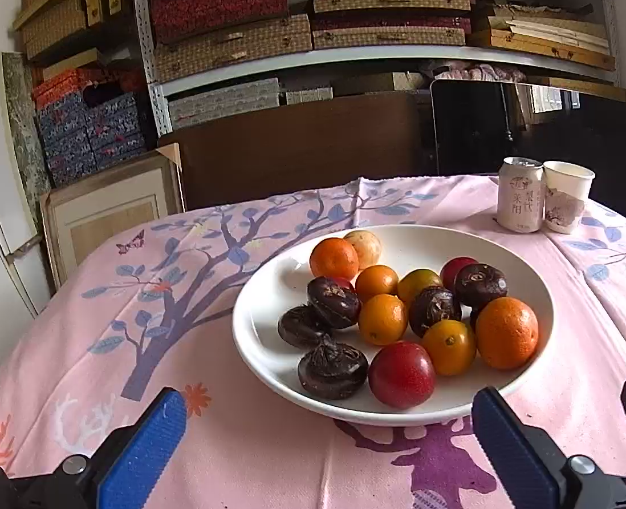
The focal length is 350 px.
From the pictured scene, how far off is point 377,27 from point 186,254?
0.997 meters

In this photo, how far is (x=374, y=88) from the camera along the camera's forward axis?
3.739ft

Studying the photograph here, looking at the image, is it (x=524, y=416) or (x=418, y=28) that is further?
(x=418, y=28)

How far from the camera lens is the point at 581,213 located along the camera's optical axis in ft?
1.179

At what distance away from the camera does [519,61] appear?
1.003m

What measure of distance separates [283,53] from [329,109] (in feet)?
0.809

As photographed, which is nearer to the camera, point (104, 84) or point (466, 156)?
point (466, 156)

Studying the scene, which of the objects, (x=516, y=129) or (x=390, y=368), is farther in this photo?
(x=516, y=129)

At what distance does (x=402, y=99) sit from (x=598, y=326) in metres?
1.029

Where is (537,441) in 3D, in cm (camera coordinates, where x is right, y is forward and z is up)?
(5.8, 6.7, -4.7)

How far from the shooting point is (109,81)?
1.209 m

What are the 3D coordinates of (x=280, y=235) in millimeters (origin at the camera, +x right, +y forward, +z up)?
(-45, 478, 26)

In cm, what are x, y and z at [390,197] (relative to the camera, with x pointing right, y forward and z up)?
(12.2, 54.4, 9.2)

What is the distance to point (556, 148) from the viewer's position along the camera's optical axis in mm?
1019

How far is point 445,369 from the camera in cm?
19.9

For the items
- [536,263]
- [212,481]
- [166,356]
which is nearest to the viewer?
[212,481]

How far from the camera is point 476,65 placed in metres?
1.074

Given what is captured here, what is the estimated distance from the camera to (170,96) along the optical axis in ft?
3.613

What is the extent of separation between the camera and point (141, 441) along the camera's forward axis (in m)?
0.077

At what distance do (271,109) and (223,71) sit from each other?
214 mm

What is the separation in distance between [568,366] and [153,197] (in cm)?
121.0

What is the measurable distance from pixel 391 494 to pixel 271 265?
0.233 m

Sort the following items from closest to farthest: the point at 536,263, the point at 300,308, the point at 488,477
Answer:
the point at 488,477
the point at 300,308
the point at 536,263
